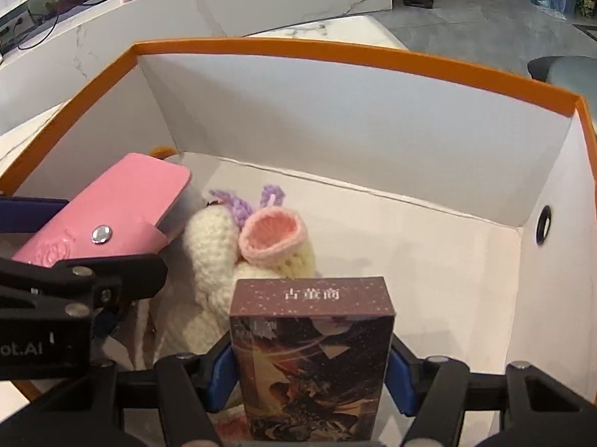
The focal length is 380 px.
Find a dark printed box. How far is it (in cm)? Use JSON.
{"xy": [309, 342], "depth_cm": 10.7}
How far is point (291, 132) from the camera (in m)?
0.243
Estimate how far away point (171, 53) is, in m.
0.217
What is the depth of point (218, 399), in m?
0.094
